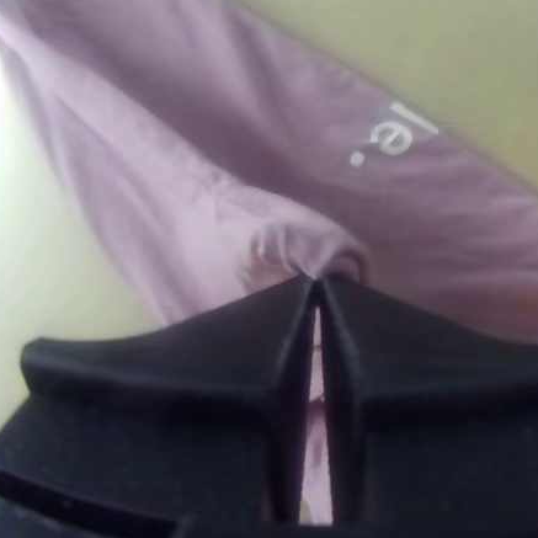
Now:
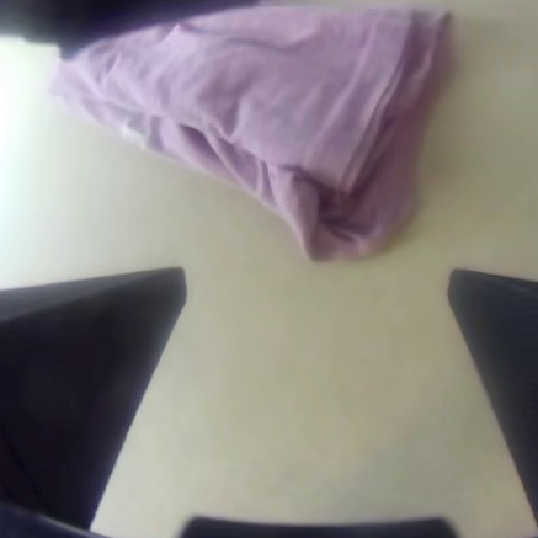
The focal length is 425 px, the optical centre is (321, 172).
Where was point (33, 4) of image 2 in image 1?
moved
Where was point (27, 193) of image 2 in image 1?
[49, 293]
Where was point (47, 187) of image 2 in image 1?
[80, 305]
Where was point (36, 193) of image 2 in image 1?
[62, 303]
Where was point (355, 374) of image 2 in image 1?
out of view
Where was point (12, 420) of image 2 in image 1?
on the gripper
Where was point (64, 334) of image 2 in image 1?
on the gripper
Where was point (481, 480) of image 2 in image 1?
out of view
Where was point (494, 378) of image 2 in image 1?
on the gripper
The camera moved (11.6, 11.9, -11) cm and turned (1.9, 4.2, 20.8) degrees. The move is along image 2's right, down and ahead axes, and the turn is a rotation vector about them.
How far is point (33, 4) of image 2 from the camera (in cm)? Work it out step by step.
Match in image 1: it moved, so can't triangulate
Depth ≈ 11.7 cm
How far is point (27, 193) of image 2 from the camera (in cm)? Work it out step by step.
Match in image 1: (49, 293)
Lens distortion: too large to triangulate
Depth ≈ 30.8 cm
